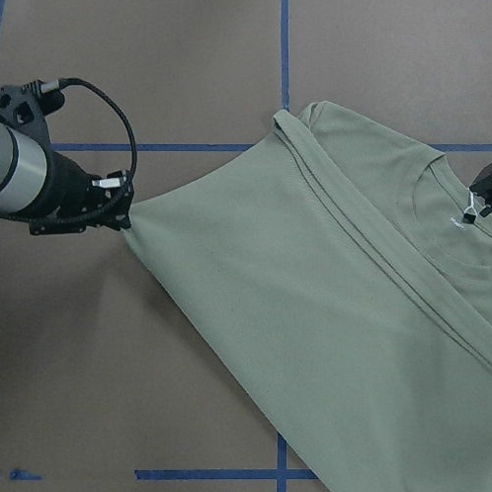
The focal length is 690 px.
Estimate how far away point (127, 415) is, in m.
0.781
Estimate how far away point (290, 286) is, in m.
0.831
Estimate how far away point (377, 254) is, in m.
0.845
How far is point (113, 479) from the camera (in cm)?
75.6
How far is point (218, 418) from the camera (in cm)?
78.2
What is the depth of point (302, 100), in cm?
92.2
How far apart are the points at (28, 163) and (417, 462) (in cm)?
49.9
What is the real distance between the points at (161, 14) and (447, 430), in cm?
67.1
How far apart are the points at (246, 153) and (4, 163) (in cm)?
36.0
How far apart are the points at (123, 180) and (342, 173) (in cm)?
28.9
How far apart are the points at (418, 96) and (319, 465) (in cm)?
48.5
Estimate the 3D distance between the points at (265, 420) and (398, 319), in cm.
19.3
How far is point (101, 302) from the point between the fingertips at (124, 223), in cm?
10.1
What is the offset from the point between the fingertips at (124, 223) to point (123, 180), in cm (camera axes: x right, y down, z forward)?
2.3, -4.4, -9.5
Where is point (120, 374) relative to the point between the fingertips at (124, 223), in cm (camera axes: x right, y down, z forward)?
-0.2, 17.4, -1.2
